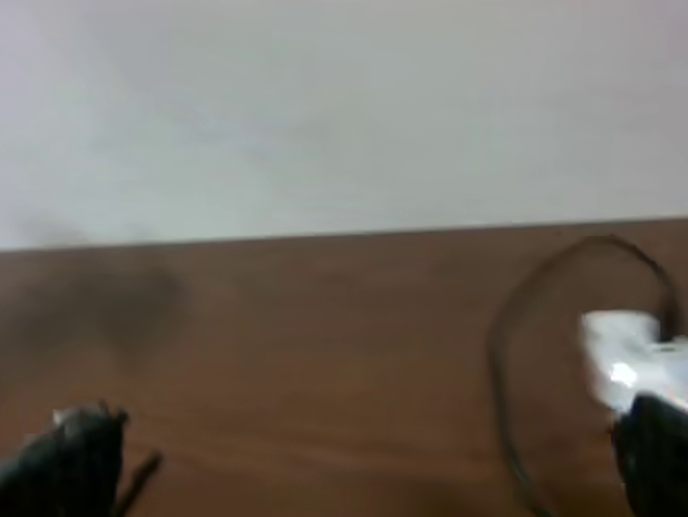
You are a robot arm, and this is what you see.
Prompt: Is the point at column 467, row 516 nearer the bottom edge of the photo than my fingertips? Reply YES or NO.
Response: YES

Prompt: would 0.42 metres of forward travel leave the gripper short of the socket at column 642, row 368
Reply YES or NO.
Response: NO

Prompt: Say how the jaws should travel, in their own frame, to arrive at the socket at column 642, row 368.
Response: Right by 0.183 metres; down by 0.125 metres; forward by 0.197 metres

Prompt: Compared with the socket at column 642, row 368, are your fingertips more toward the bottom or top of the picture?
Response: Bottom

